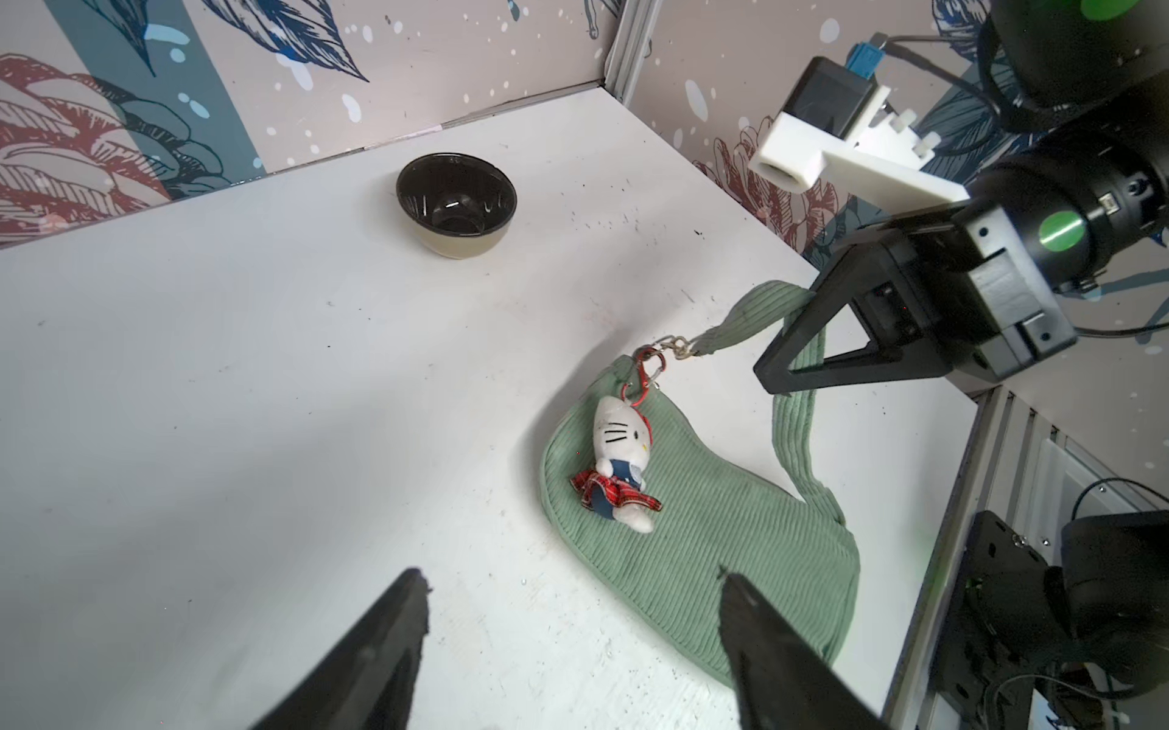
Q: Is the black bowl located at (456, 196) more than 6 cm in width?
A: Yes.
Q: What is the direct line distance between the white cat plush located at (623, 437) and the strap located at (773, 302)?
A: 13.7 cm.
Q: depth of the strap located at (773, 302)
A: 22.5 cm.
